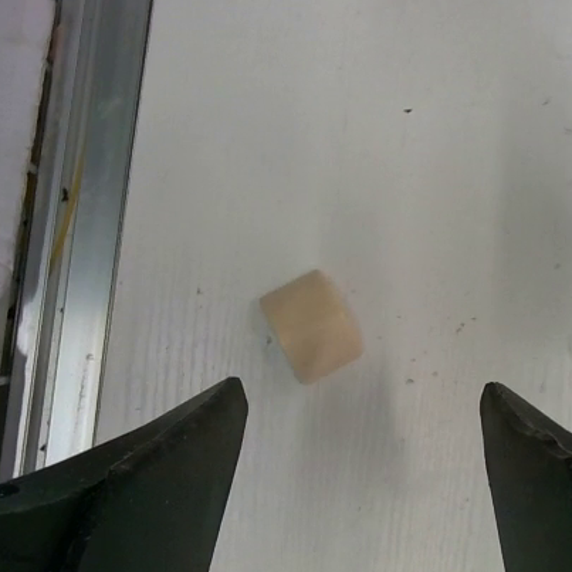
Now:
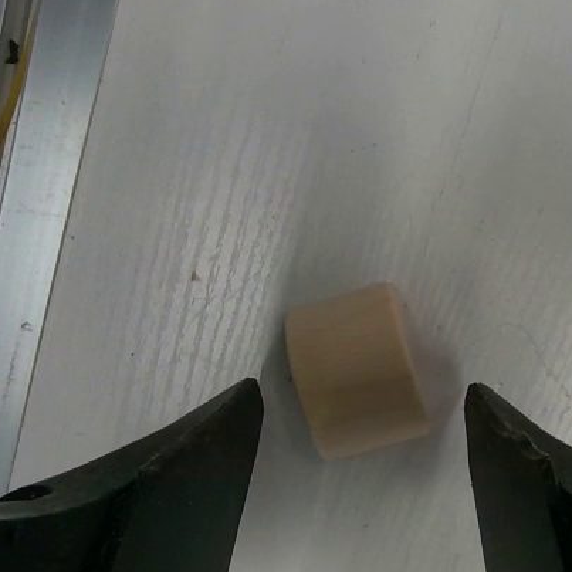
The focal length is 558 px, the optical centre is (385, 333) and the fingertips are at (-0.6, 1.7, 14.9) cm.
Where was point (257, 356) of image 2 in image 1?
[246, 332]
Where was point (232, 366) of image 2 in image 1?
[231, 342]
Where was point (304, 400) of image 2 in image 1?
[284, 351]
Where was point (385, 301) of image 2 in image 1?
[319, 280]
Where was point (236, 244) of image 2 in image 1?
[221, 266]
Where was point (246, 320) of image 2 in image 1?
[235, 310]
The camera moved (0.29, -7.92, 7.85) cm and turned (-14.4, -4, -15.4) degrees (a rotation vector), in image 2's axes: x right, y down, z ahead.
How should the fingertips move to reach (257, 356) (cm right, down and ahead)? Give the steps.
Match in image 1: (246, 332)
Lens distortion: small
Without the rotation = (246, 332) rotated by (14.4, 4, 15.4) degrees = (306, 158)
Parallax in y = 158 - 356 = -198 px
Pixels from centre = 158 - 333 = -175 px
Depth = (focal length * move down - pixels from centre * move ahead) / parallax = (558 * (-7.92) - (-175) * 7.85) / (-198) = (-4419.36 - (-1373.75)) / (-198) = -3045.61 / (-198) = 15.4 cm
Right of the camera = (x - centre x) * depth / focal length = (257 - 385) * 15.4 / 558 = -3.5 cm
Down from the camera = (y - centre y) * depth / focal length = (356 - 333) * 15.4 / 558 = 0.6 cm
From the fingertips = (right, down, depth) - fingertips = (-3.5, 0.6, 15.4) - (-0.6, 1.7, 14.9) = (-2.9, -1.1, 0.5) cm
Between the fingers? maybe
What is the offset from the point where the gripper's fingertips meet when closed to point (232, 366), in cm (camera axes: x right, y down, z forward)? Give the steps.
Match in image 1: (231, 342)
Lens distortion: small
Without the rotation = (231, 342) rotated by (14.4, 4, 15.4) degrees = (289, 164)
Parallax in y = 164 - 366 = -202 px
Pixels from centre = 164 - 333 = -169 px
Depth = (focal length * move down - pixels from centre * move ahead) / parallax = (558 * (-7.92) - (-169) * 7.85) / (-202) = (-4419.36 - (-1326.65)) / (-202) = -3092.71 / (-202) = 15.3 cm
Right of the camera = (x - centre x) * depth / focal length = (232 - 385) * 15.3 / 558 = -4.2 cm
Down from the camera = (y - centre y) * depth / focal length = (366 - 333) * 15.3 / 558 = 0.9 cm
From the fingertips = (right, down, depth) - fingertips = (-4.2, 0.9, 15.3) - (-0.6, 1.7, 14.9) = (-3.6, -0.8, 0.4) cm
Between the fingers? maybe
